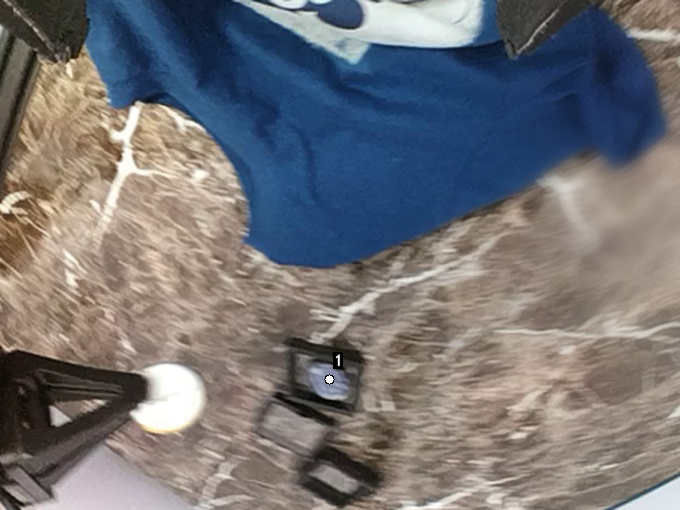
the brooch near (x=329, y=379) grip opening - 3.7 centimetres
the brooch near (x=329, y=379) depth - 45.5 centimetres
